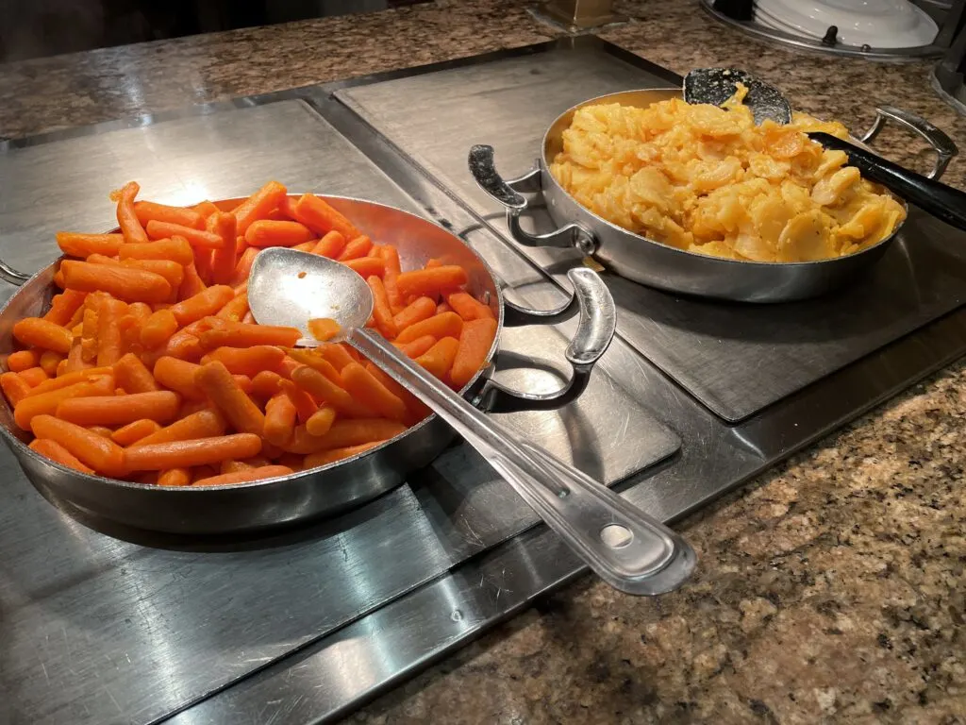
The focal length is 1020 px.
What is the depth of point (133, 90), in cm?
114.2
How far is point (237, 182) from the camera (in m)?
0.948
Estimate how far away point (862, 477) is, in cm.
69.1
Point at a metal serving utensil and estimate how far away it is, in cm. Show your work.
Pixel: (511, 456)
Endpoints: (259, 255), (681, 584)
Size in pixels = √((681 − 259)² + (584 − 255)²) = 535 px
Actual size ≈ 29.8 cm
Depth = focal length × actual size / size in pixels = 1020 × 29.8 / 535 = 56.8 cm
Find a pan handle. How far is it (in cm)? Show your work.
Pixel: (576, 349)
Endpoints: (511, 411), (606, 285)
Size in pixels = √((606 − 511)² + (411 − 285)²) = 158 px
Actual size ≈ 10.2 cm
Depth = focal length × actual size / size in pixels = 1020 × 10.2 / 158 = 65.8 cm
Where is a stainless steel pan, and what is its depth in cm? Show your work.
Pixel: (670, 258)
Endpoints: (476, 181), (890, 243)
Size in pixels = √((890 − 476)² + (243 − 181)²) = 419 px
Actual size ≈ 34.0 cm
Depth = focal length × actual size / size in pixels = 1020 × 34.0 / 419 = 82.8 cm
